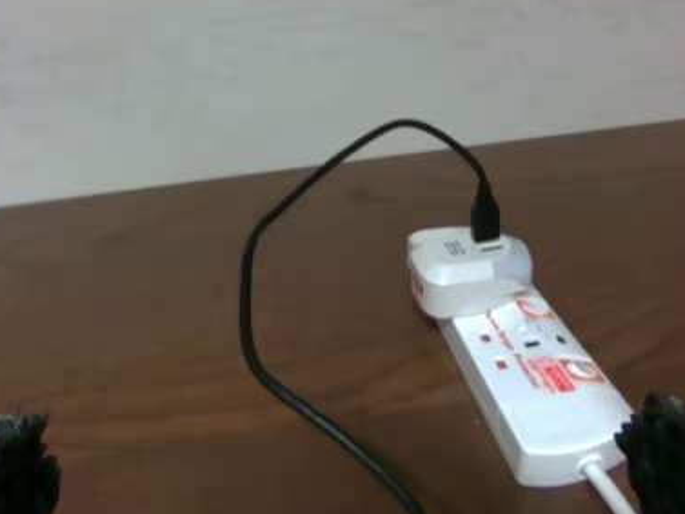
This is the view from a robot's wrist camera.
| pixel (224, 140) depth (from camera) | 23 in |
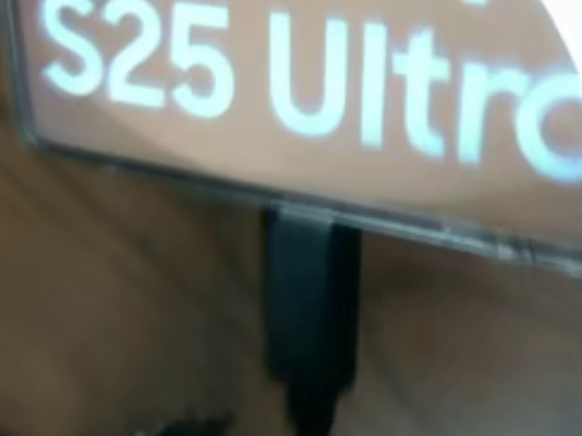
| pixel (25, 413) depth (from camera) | 16 in |
